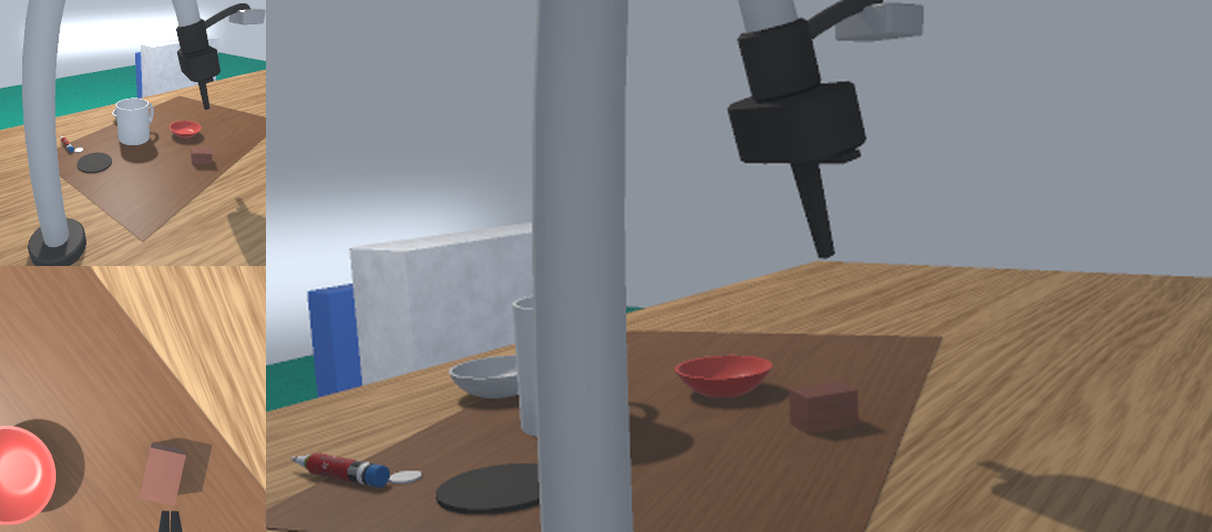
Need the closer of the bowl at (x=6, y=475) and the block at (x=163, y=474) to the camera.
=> block
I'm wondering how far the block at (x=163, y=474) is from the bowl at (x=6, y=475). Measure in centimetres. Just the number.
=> 15.2
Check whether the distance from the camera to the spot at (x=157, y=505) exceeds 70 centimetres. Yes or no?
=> No.
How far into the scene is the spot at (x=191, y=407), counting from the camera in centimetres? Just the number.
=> 29.6
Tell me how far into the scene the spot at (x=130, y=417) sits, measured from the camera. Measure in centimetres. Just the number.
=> 30.2
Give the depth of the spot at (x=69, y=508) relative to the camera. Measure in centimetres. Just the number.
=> 30.7
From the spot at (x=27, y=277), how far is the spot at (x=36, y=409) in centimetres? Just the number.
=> 12.7
